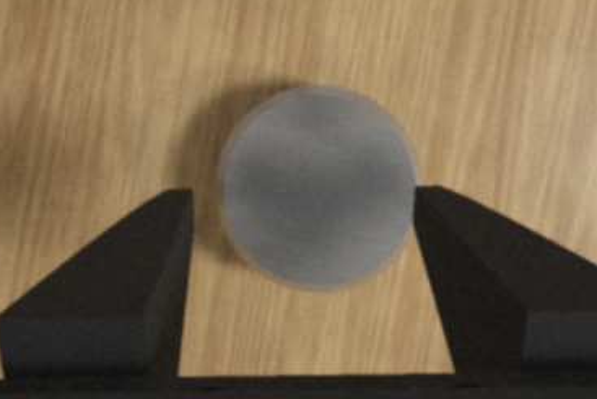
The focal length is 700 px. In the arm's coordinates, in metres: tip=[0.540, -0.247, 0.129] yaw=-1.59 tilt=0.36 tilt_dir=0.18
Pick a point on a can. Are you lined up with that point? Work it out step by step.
Can: at (319, 188)
Where the gripper would land: (306, 165)
Offset right in the image ~ 0.005 m
Offset up in the image ~ -0.009 m
Image right, in the arm's axes = (cos(yaw), sin(yaw)) = (cos(-1.59), sin(-1.59)) = (-0.019, -1.000)
Image up, in the arm's axes = (-sin(yaw), cos(yaw)) = (1.000, -0.019)
Move = offset right * image right + offset up * image up = 0.005 * (-0.019, -1.000) + (-0.009) * (1.000, -0.019) = (-0.009, -0.005) m
Target = tip + move = (0.540, -0.247) + (-0.009, -0.005) = (0.531, -0.252) m
Distance to move = sqrt((-0.009)**2 + (-0.005)**2) = 0.010 m
Lined up (within 0.02 m)? 0.010 < 0.02, so yes
